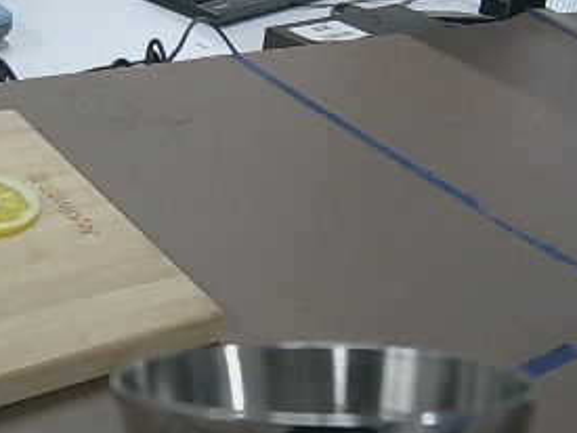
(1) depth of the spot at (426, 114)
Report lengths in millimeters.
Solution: Maybe 766 millimeters.
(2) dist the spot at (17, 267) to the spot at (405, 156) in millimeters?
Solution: 325 millimeters
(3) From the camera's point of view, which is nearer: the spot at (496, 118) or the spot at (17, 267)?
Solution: Looks like the spot at (17, 267).
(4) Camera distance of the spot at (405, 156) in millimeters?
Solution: Depth: 691 millimeters.
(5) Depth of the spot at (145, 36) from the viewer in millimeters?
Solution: Close to 1114 millimeters.
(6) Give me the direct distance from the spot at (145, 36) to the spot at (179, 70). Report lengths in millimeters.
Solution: About 378 millimeters.
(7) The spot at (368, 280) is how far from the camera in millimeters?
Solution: About 535 millimeters.
